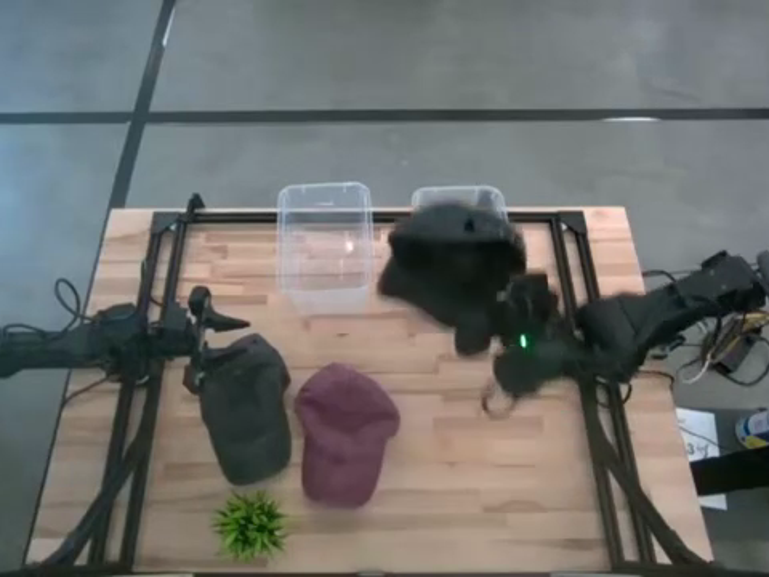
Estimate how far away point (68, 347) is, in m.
0.854
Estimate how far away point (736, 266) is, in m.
0.629
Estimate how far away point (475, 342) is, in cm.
68.7
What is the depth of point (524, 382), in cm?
59.6
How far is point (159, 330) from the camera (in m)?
0.859
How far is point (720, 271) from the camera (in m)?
0.629
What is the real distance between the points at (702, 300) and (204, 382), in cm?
73.6
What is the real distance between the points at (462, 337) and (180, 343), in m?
0.459
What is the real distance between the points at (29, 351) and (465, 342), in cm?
71.6
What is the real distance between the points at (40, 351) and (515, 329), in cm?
76.5
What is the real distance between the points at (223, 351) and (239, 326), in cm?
5.7
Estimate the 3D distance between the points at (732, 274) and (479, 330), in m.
0.313
